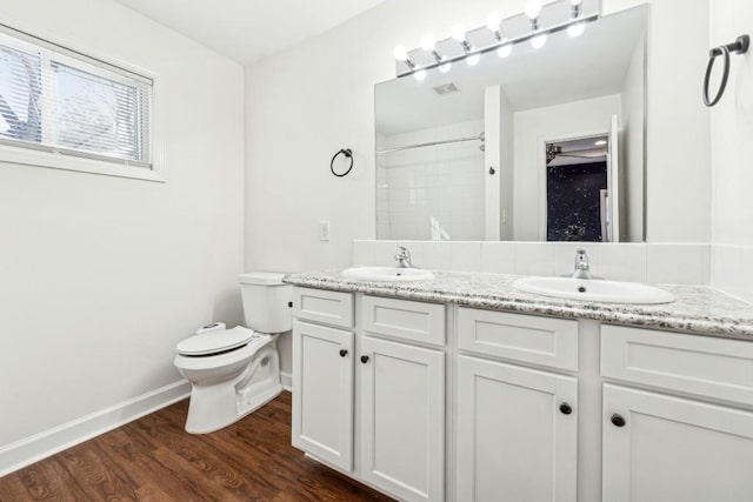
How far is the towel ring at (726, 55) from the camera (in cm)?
93.2
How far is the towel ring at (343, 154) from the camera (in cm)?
201.4
